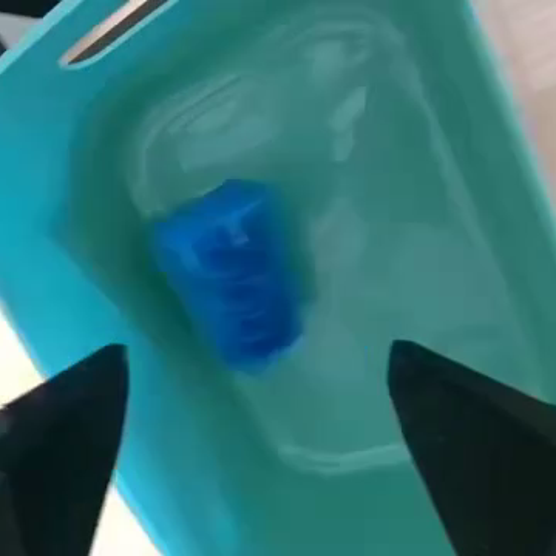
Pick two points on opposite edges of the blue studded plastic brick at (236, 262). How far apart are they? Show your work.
True size ≈ 6.8 cm
Edge pixels: (197, 198), (288, 347)
Apparent size = sqrt((288 - 197)^2 + (347 - 198)^2) = 175 px
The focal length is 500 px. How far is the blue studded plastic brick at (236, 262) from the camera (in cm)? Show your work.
Distance = focal length * true size / apparent size = 500 * 6.8 / 175 = 19.4 cm
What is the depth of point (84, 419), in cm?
7.8
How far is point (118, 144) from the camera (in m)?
0.200
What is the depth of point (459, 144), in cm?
16.9
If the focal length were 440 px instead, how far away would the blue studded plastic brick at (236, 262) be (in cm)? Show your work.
Distance = focal length * true size / apparent size = 440 * 6.8 / 175 = 17.1 cm
